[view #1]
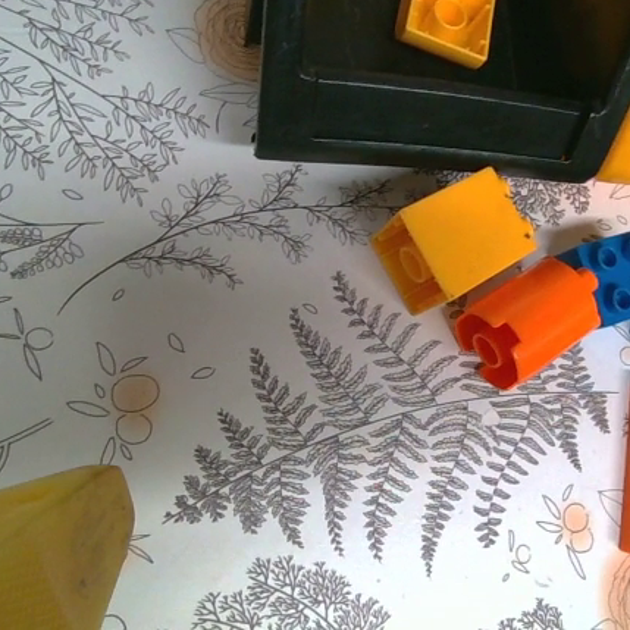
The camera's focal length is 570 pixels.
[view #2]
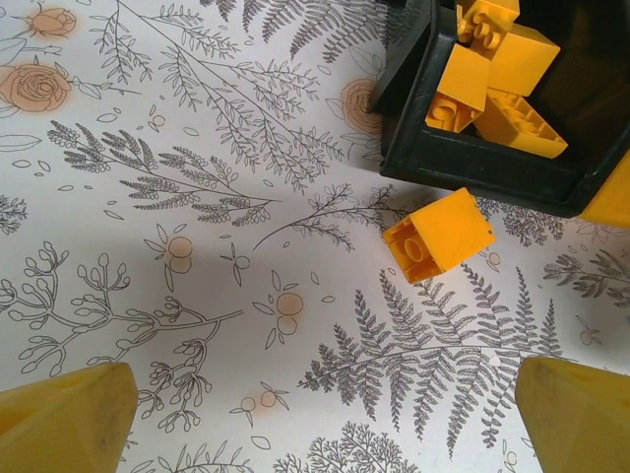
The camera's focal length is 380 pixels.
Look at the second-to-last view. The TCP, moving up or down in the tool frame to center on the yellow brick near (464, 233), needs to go 0.006 metres up.
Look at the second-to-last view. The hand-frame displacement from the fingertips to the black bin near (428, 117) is 0.006 metres right, 0.040 metres up and 0.111 metres forward.
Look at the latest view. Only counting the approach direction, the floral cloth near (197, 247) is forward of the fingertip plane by 0.091 metres.
